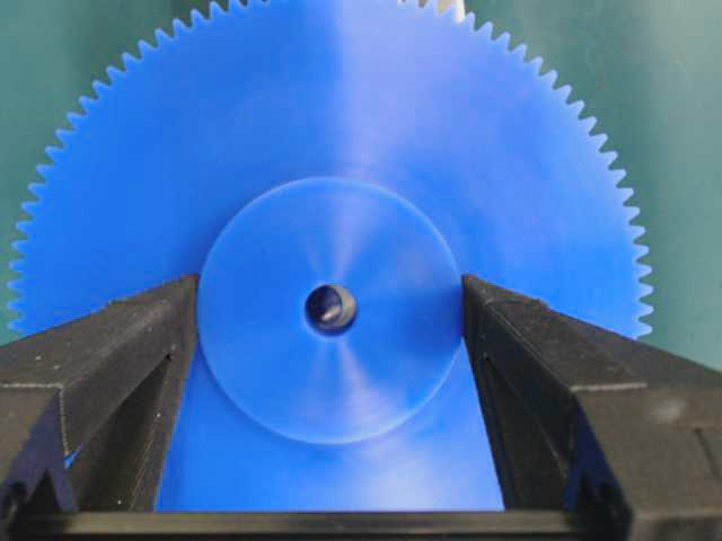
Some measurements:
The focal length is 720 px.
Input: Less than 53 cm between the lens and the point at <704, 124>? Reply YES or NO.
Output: YES
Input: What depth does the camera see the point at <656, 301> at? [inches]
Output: 9.5 in
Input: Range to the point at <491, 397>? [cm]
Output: 14.0 cm
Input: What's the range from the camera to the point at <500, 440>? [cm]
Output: 13.4 cm
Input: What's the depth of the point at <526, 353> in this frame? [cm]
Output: 11.4 cm
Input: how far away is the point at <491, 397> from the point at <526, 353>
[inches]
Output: 1.1 in
